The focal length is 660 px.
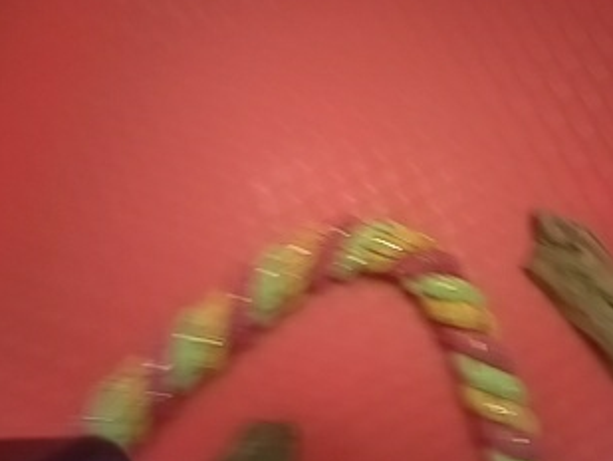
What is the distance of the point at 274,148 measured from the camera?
0.736 ft

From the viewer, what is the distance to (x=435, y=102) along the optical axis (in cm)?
22.6

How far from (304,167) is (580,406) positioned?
0.121m

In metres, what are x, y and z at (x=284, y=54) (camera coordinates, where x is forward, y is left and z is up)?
(0.230, 0.008, 0.061)

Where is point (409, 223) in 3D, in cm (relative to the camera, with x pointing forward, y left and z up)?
(21.8, -3.4, 0.2)

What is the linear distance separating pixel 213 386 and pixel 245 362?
0.012m

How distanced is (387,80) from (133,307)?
114 mm

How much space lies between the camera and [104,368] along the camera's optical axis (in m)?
0.214

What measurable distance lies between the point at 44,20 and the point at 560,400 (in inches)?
8.66

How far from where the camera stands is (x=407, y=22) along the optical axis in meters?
0.232

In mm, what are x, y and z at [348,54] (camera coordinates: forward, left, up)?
(230, -14, 62)

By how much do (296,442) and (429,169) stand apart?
100mm

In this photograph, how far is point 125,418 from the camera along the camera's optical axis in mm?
203

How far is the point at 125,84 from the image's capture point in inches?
9.07

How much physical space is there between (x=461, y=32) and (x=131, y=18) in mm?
116

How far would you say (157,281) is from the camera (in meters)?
0.218

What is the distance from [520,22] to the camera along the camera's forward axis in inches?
9.09

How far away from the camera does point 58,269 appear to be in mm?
220
